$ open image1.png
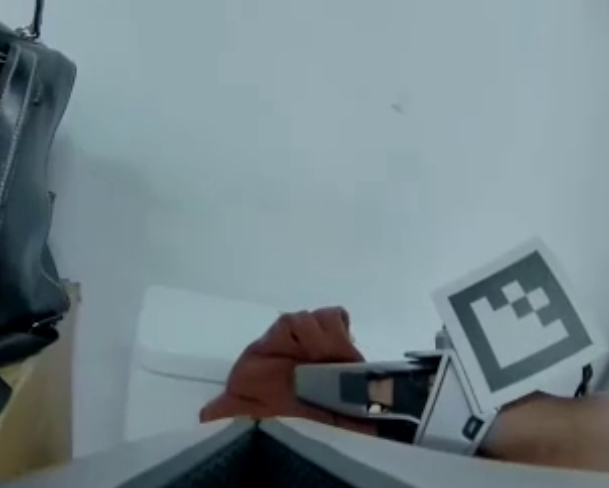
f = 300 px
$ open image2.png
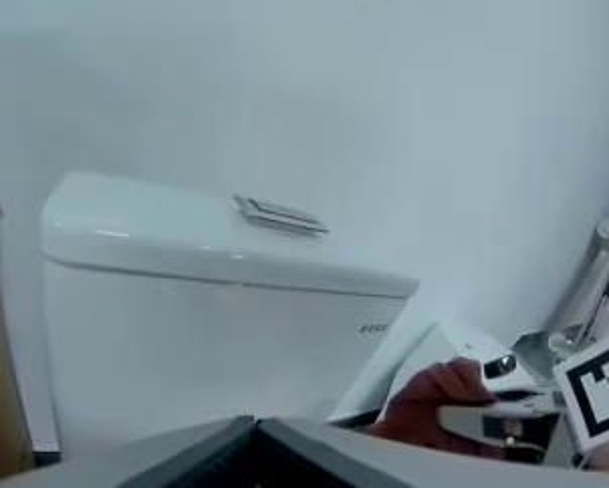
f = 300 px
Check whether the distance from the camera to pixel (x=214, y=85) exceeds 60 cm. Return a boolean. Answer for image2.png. false
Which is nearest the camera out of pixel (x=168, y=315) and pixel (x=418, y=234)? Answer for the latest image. Going with pixel (x=168, y=315).
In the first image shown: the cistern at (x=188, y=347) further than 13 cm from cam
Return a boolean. true
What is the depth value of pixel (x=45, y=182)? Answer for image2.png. 27.7 cm or so.
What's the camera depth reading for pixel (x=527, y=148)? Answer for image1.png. Close to 62.1 cm.
